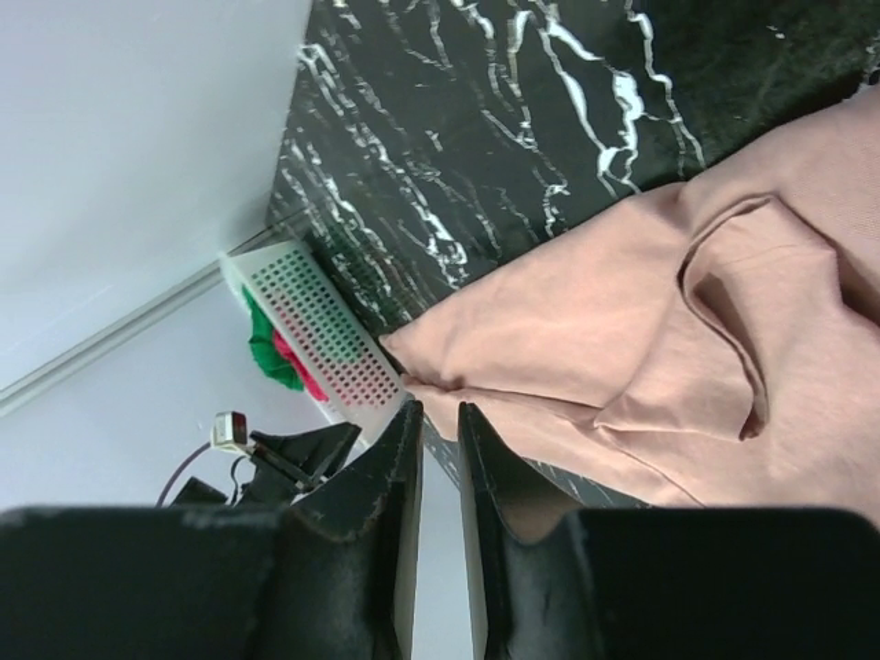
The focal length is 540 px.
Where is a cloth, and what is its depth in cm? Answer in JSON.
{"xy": [679, 354], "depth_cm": 29.0}
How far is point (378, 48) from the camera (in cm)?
34.8
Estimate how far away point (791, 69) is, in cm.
17.7
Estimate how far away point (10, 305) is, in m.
0.503
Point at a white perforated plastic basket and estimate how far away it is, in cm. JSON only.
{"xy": [282, 278], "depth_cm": 72.2}
